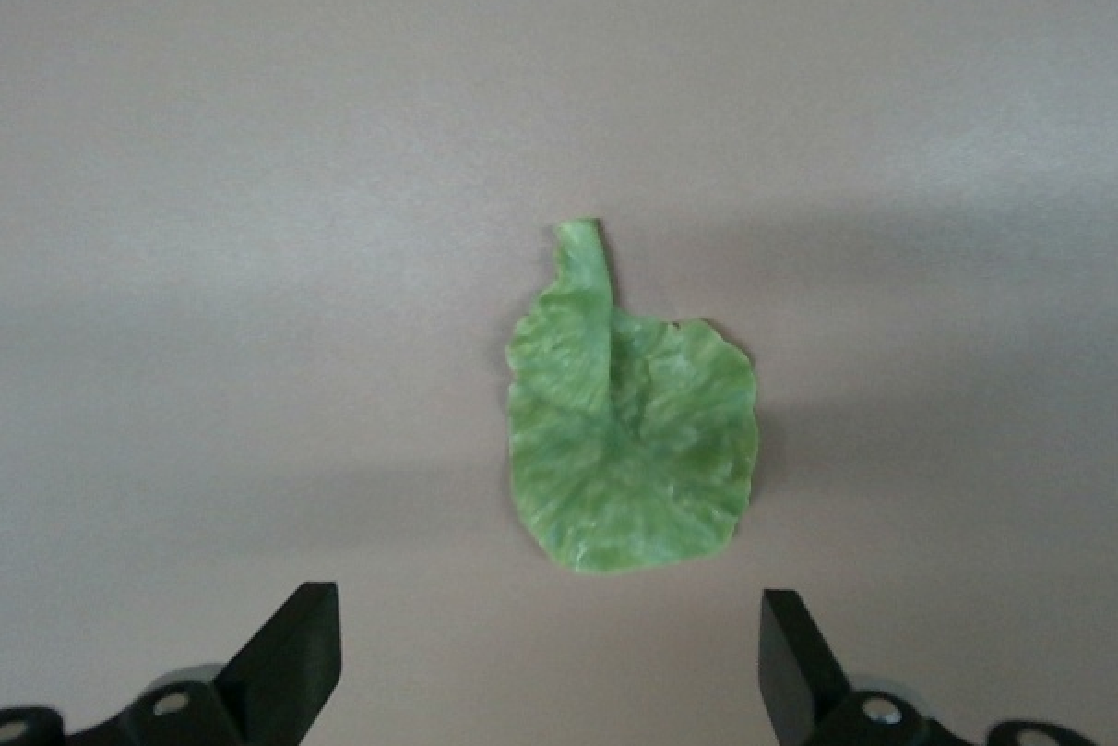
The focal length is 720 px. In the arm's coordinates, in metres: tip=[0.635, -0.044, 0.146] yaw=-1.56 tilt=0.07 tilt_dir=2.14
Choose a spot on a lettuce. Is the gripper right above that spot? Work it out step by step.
Lettuce: at (631, 436)
Where the gripper would land: (590, 461)
Gap right in the picture ≈ 0.017 m
Gap up in the picture ≈ 0.011 m
Picture right, in the arm's axes = (cos(yaw), sin(yaw)) = (cos(-1.56), sin(-1.56)) = (0.011, -1.000)
Picture up, in the arm's axes = (-sin(yaw), cos(yaw)) = (1.000, 0.011)
Move = gap right · picture right + gap up · picture up = 0.017 · (0.011, -1.000) + 0.011 · (1.000, 0.011) = (0.011, -0.017) m
Goal = tip + move = (0.635, -0.044) + (0.011, -0.017) = (0.646, -0.061) m
Distance to move = √(0.011² + (-0.017)²) = 0.02025 m
Lined up (within 0.02 m)? 0.02025 ≥ 0.02, so no
